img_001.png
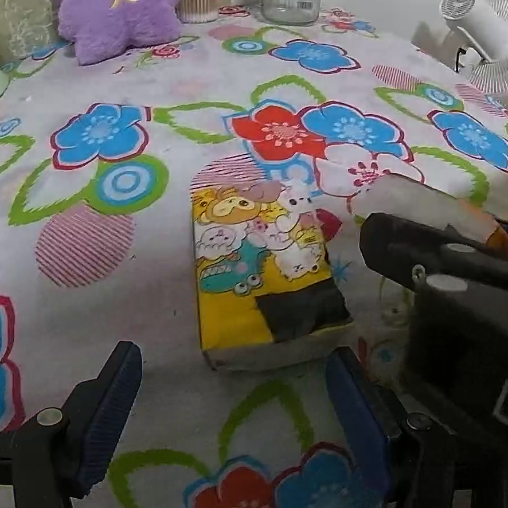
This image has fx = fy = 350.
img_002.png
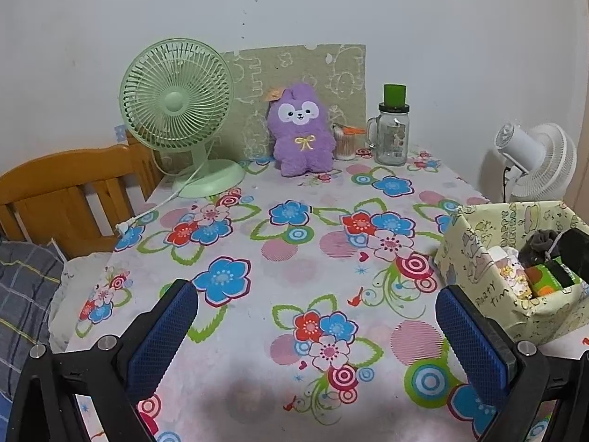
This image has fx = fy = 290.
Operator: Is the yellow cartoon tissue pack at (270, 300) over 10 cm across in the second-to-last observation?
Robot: no
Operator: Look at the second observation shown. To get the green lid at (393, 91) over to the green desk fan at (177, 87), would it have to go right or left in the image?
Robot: left
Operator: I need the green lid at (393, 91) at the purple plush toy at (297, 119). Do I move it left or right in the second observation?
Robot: left
